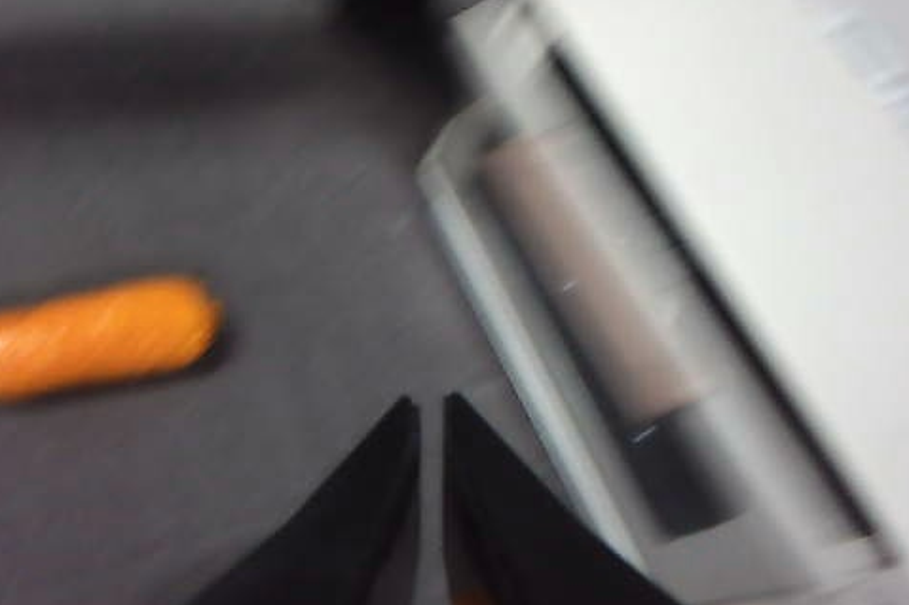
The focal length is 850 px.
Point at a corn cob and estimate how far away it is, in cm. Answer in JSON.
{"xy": [71, 336], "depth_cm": 41.6}
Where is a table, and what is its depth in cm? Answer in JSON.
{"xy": [147, 145], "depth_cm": 53.1}
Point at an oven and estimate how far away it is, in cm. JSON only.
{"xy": [754, 203], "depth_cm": 38.3}
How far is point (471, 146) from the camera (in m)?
0.52
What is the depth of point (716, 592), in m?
0.40
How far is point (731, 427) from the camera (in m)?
0.37
